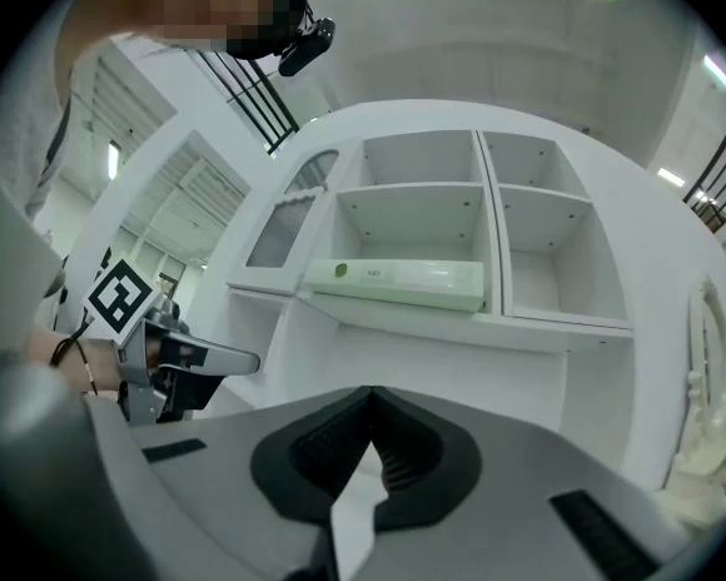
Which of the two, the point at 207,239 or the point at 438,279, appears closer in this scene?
the point at 438,279

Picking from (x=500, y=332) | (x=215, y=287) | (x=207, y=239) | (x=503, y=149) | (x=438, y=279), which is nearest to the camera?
(x=438, y=279)

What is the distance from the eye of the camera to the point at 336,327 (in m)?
0.575

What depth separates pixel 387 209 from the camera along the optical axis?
0.514m

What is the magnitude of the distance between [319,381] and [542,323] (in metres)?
0.532

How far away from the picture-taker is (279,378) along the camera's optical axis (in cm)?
36.8

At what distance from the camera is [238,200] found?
1.910 m

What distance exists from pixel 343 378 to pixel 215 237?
379.0cm

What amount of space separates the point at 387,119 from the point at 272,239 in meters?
1.409

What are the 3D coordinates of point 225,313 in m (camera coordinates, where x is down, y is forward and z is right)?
(0.069, 0.498, -0.410)

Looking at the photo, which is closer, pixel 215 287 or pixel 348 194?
pixel 348 194

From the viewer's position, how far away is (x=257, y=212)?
125.3 cm

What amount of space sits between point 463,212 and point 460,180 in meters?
0.319

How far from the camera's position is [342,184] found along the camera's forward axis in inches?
20.36

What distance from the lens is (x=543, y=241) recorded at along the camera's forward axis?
409 mm

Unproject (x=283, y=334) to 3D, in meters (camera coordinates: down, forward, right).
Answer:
(0.094, 0.381, -0.169)

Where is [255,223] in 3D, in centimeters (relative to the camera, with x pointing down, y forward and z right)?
(-22.6, 57.7, -36.4)

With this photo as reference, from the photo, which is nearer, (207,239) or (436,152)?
(436,152)

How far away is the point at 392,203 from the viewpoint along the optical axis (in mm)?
487

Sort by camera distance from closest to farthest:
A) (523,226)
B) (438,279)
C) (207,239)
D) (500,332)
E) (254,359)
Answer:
1. (254,359)
2. (438,279)
3. (500,332)
4. (523,226)
5. (207,239)

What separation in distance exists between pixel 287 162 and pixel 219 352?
1887 mm

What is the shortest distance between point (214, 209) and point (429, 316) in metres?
3.069

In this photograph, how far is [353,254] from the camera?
2.070 feet
